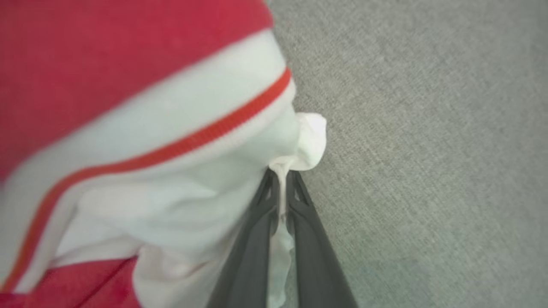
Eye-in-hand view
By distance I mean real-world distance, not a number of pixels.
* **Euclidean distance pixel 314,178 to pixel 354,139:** 2.6 cm
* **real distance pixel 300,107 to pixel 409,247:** 8.5 cm
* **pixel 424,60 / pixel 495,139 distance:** 5.7 cm
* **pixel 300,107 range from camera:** 9.6 cm
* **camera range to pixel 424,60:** 10.2 cm
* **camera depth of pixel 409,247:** 10.0 cm
